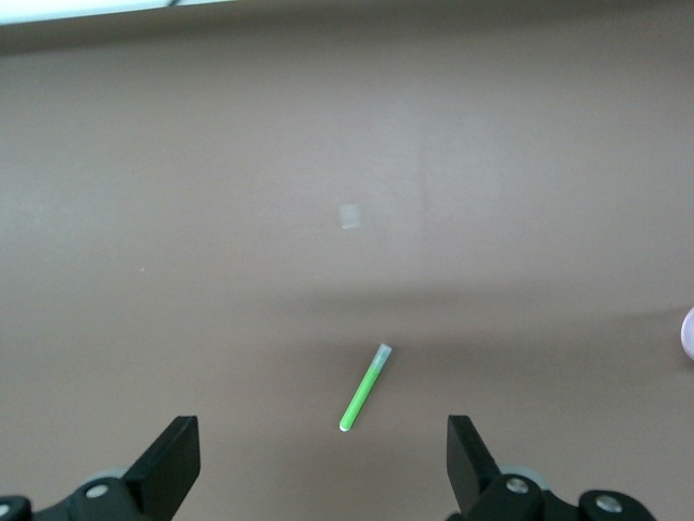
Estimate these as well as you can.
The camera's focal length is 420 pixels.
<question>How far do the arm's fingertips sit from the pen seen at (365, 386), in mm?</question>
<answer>Looks like 408 mm.</answer>
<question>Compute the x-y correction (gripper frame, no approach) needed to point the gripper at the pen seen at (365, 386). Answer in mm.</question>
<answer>Shift 30 mm right and 134 mm down.</answer>
